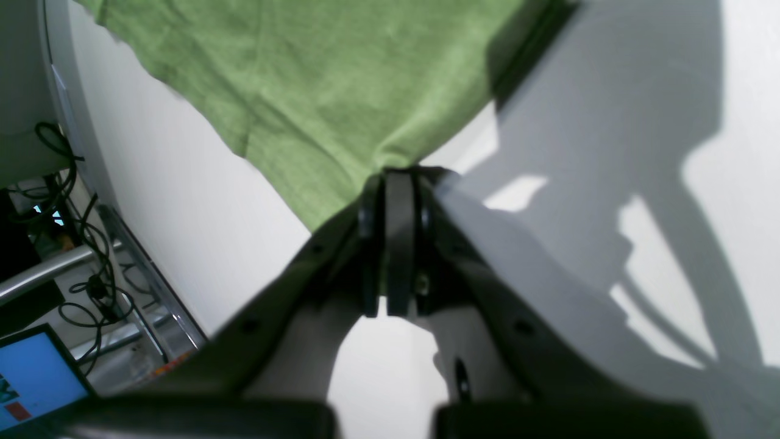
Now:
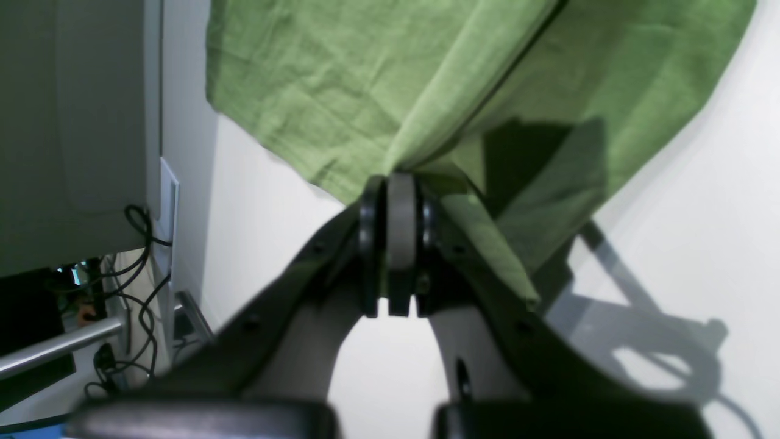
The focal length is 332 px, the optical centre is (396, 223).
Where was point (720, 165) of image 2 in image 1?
out of view
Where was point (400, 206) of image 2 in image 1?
moved
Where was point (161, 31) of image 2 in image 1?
out of view
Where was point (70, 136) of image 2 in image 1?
out of view
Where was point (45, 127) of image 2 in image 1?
out of view
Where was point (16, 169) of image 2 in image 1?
out of view
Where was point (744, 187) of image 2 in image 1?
out of view
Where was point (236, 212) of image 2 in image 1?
out of view
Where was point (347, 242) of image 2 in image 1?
on the gripper
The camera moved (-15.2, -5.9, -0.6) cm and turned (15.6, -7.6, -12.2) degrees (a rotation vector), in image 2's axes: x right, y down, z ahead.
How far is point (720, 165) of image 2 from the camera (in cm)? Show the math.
Match in image 1: out of view, so can't triangulate
Depth ~ 11.1 cm
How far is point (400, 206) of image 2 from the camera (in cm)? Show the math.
Match in image 1: it moved, so can't triangulate
Depth ~ 9.6 cm
